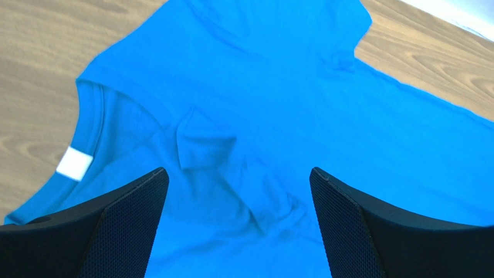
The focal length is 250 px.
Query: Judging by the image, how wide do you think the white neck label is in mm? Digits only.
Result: 26
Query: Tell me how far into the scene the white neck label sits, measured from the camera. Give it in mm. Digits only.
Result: 245
